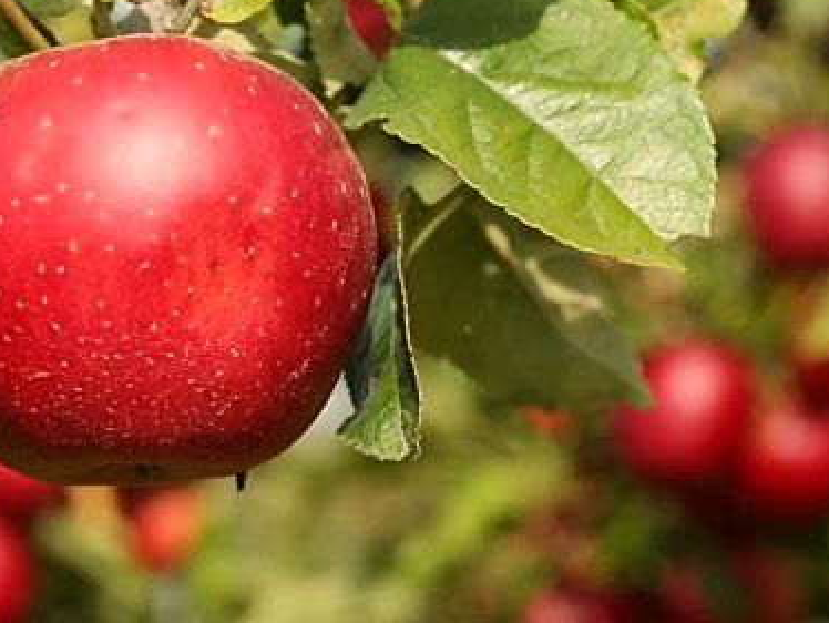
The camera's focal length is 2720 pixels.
> Depth reading at the red apple at (131, 258)? Answer in a sentence.
From the viewpoint of this photo, the red apple at (131, 258) is 43.7 cm away.
> From the green leaf at (553, 111), how far is the red apple at (131, 258)? Answer in a sentence.
The 3D distance between the green leaf at (553, 111) and the red apple at (131, 258) comes to 7.4 cm.
> In terms of distance to the camera, which is greater: the green leaf at (553, 111) or point (455, 289)? Answer in a sentence.
Of the two, the green leaf at (553, 111) and point (455, 289), the farther is point (455, 289).
> Give me the range from the camera to point (459, 129). Answer in a sentence.
Relative to the camera, point (459, 129) sits at a depth of 44.3 cm.
